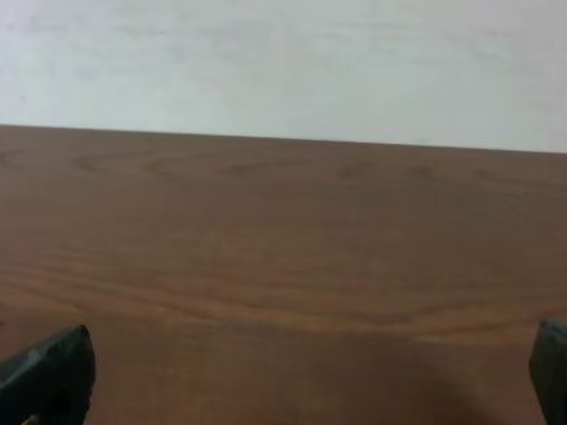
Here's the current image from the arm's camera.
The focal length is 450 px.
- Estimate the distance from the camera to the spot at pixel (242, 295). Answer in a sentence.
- It's roughly 35.7 centimeters from the lens.
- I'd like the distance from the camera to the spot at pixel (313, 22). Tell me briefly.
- Estimated at 52.4 centimeters.
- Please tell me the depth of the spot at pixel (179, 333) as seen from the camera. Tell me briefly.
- About 32.4 centimeters.
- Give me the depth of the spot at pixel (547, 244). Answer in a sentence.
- It's about 40.3 centimeters away.
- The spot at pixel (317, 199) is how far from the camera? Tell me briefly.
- 47.8 centimeters.
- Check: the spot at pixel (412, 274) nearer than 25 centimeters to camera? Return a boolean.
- false
